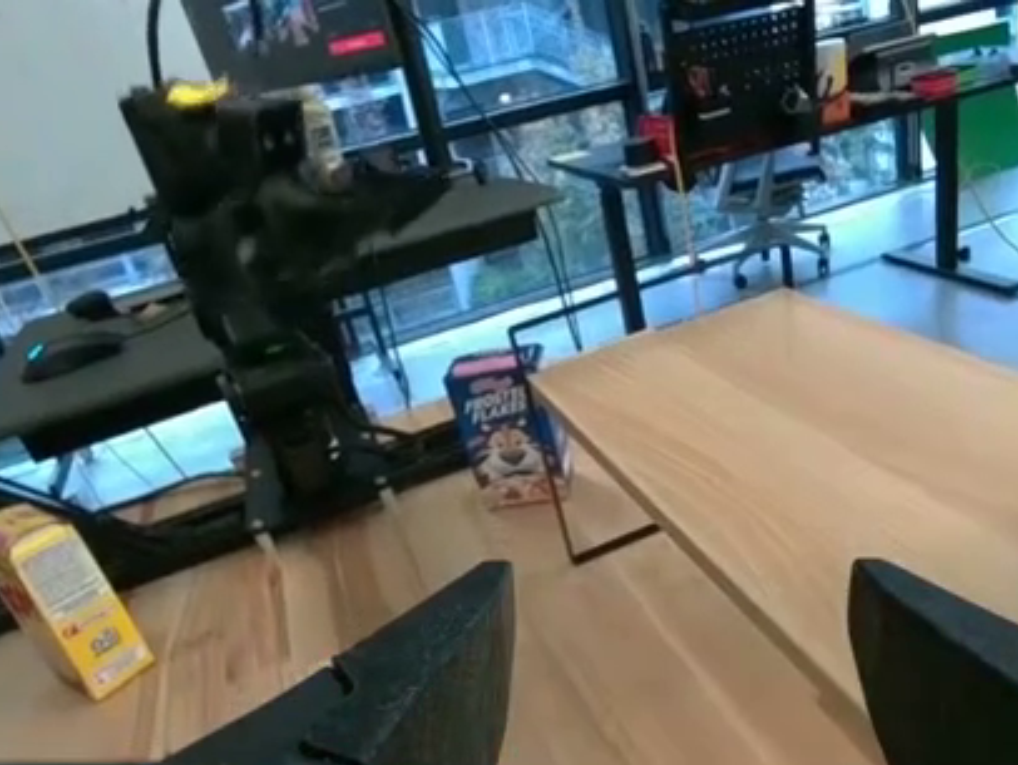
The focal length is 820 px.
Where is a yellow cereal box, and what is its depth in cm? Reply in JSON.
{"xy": [28, 550], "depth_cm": 49.8}
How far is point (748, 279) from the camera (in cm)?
365.9
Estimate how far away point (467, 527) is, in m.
0.66
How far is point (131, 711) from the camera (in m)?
0.53
